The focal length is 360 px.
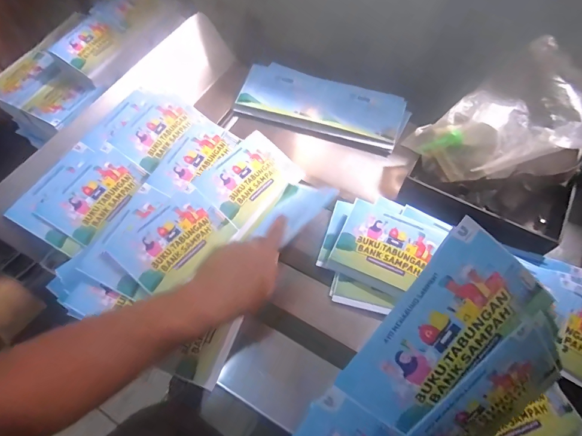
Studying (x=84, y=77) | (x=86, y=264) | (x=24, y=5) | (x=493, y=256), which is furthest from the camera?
(x=24, y=5)

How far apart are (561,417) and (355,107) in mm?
545

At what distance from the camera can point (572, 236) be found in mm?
593

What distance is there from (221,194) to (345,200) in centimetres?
19.9

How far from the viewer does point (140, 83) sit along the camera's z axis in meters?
0.637

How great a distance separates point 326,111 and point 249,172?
19.9cm

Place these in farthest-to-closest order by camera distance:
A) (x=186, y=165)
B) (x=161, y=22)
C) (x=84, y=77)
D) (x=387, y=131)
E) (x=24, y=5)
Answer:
(x=24, y=5) > (x=161, y=22) > (x=84, y=77) > (x=387, y=131) > (x=186, y=165)

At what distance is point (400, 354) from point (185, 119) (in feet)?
1.845

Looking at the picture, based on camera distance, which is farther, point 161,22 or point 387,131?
point 161,22

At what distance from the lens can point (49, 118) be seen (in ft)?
2.495

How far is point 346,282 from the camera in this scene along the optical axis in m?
0.516

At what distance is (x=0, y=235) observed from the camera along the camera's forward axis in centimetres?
53.2

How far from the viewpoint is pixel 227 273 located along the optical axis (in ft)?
1.256

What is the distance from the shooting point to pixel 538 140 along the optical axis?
515 mm

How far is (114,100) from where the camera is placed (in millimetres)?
619

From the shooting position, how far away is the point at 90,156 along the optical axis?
1.918 feet

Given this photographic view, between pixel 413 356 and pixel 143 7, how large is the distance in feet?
3.297

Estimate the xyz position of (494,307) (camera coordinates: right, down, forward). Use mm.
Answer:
(152, 67, 267)

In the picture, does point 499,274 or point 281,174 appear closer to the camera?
point 499,274

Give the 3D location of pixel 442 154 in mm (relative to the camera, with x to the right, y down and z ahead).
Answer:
(240, -101, 566)

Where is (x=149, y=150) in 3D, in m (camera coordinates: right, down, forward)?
(-0.246, -0.118, 0.622)

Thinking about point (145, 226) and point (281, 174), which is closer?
point (145, 226)

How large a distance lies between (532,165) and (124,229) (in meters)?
0.594
